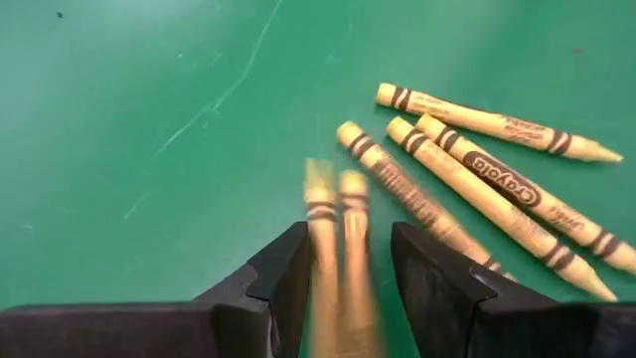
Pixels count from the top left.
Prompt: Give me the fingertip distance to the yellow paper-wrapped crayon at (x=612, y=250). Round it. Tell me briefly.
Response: From the fingertips, the distance to the yellow paper-wrapped crayon at (x=612, y=250) comes to 9 cm.

